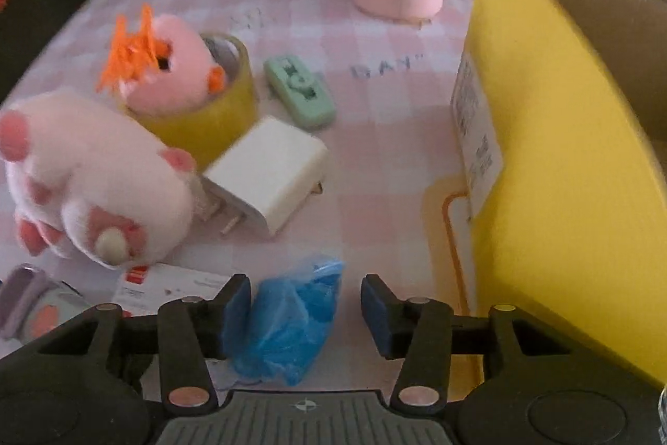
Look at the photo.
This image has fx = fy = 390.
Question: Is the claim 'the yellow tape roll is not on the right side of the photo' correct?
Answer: yes

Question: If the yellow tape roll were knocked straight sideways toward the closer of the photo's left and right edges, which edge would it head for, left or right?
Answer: left

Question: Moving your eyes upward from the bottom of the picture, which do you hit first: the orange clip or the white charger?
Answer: the white charger

